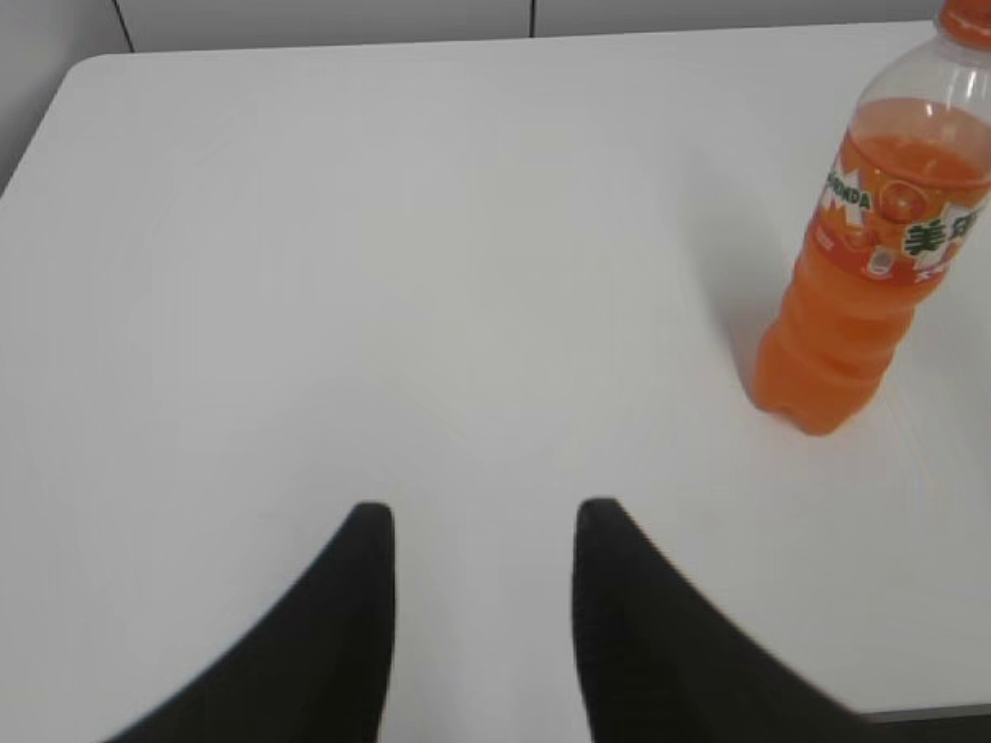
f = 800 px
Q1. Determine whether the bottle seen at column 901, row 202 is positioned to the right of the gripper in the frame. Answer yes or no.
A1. Yes.

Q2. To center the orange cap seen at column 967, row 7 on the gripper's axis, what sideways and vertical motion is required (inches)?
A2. Right: 6.6 in, up: 3.0 in.

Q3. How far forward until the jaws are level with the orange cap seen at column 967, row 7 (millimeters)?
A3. Approx. 201 mm.

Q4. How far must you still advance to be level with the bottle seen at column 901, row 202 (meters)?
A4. Approx. 0.210 m.

